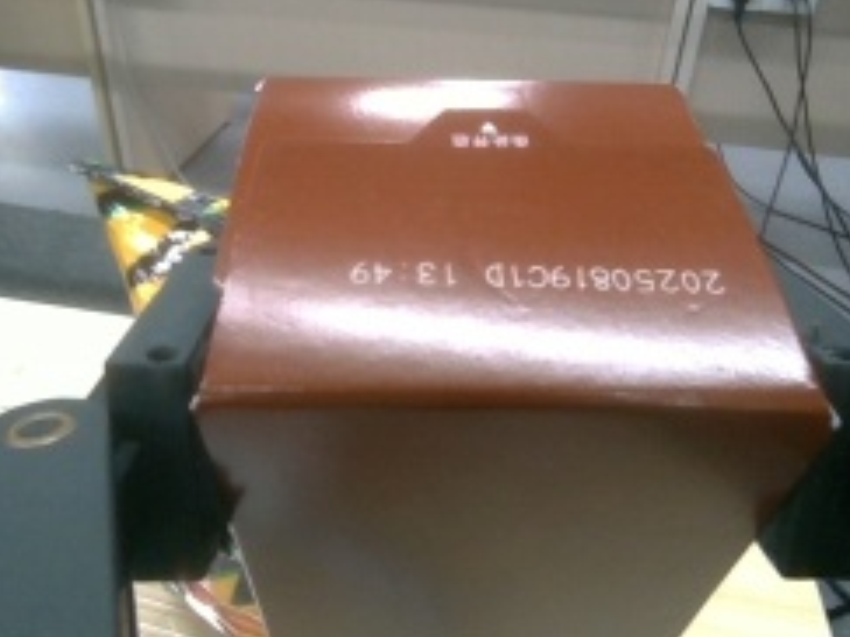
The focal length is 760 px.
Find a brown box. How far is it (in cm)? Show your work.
Position in the image: (515, 414)
Opposite edges: (208, 365), (806, 365)
Span in the image = 806 - 208 = 598 px
Real span: about 5.4 cm
Depth = focal length * real span / span in the image = 760 * 5.4 / 598 = 6.9 cm
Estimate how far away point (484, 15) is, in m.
1.437
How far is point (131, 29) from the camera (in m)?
1.582
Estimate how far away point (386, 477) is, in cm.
7.4
